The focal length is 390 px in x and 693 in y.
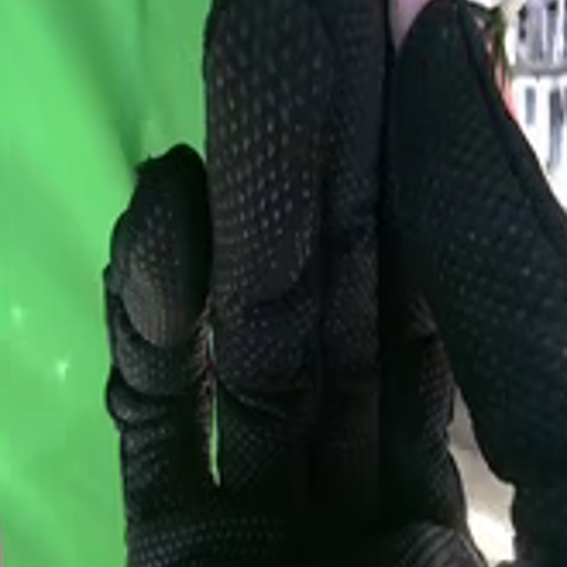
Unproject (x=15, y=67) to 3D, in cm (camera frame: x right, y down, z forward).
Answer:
(-61.4, -27.9, 89.0)

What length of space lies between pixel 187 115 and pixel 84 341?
484 mm

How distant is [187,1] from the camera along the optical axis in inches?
46.79

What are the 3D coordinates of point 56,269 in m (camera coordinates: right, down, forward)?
(-0.567, -0.019, 0.972)

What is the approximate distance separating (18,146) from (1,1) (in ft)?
0.584

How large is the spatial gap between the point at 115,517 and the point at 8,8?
77.3 centimetres

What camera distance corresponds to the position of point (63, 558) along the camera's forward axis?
1011mm

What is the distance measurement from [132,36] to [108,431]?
62.2 cm

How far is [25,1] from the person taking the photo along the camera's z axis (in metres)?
0.894

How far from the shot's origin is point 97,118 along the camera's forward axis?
1.025 m

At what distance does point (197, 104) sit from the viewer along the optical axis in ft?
4.092

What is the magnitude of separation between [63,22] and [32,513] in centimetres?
68.5

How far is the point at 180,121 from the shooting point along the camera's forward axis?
120.1 centimetres

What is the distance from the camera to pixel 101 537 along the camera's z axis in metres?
1.081

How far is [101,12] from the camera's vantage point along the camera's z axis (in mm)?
1015

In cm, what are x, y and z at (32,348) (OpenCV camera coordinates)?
(-60.9, 8.9, 94.4)

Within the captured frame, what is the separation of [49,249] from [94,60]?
0.973 feet

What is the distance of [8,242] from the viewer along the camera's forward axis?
902mm
